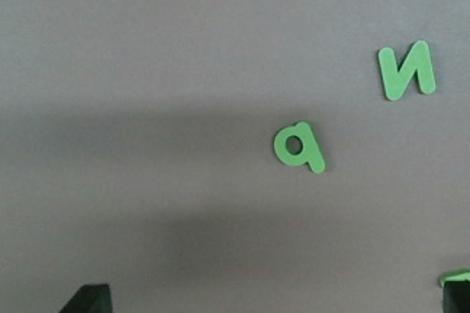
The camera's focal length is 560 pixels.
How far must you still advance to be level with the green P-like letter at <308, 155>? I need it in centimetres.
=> I'd say 16.8 cm.
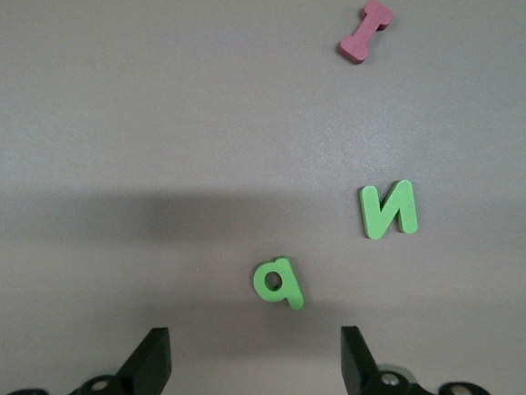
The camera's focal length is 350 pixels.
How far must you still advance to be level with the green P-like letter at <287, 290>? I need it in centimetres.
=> I'd say 4.3 cm.
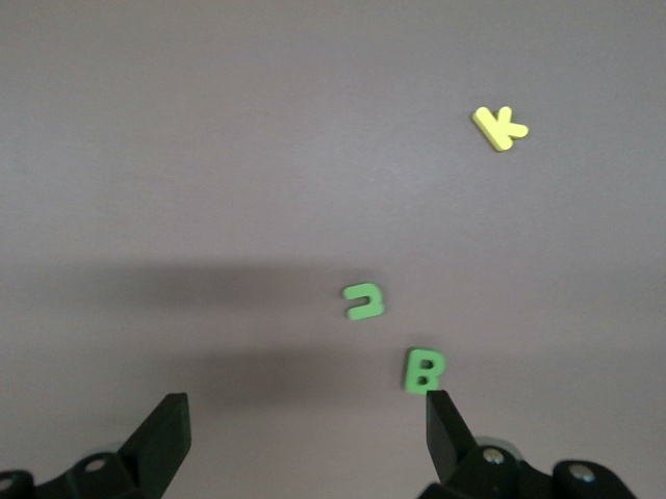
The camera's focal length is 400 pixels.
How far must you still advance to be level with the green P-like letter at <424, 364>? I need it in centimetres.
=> I'd say 11.3 cm.
